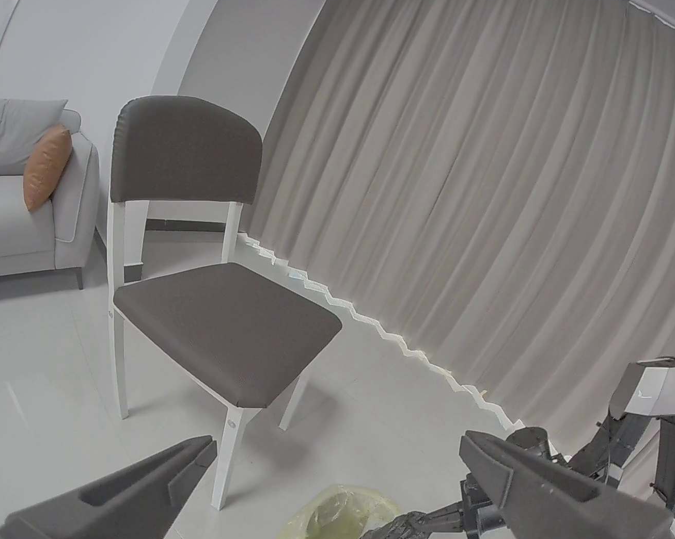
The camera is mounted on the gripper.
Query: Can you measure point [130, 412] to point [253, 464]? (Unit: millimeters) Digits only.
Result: 389
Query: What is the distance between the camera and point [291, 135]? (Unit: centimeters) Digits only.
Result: 207.2
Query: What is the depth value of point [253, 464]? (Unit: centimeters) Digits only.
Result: 59.8
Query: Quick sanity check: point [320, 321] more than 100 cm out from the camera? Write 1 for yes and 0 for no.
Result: 0
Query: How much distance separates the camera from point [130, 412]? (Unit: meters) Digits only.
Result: 0.568
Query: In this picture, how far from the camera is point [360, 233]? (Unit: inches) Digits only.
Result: 69.4
